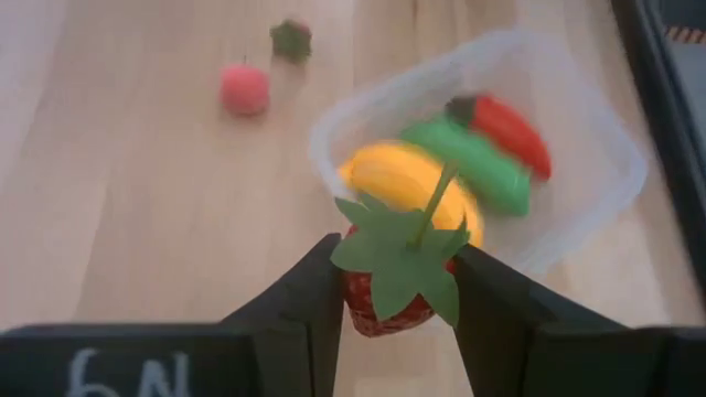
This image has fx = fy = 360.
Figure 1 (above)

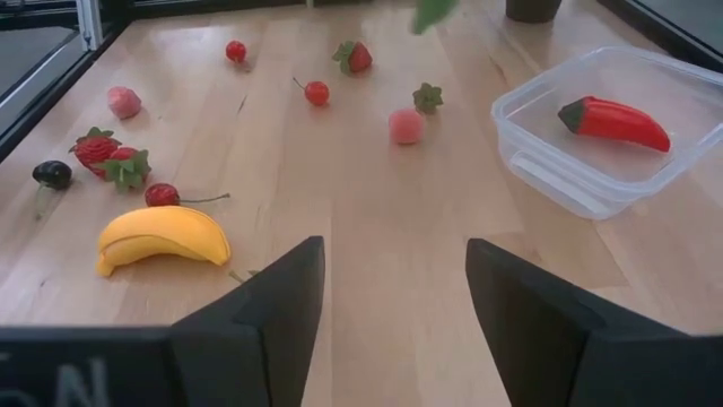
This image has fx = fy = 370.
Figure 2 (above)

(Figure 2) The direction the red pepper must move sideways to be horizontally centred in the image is left.
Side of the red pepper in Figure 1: right.
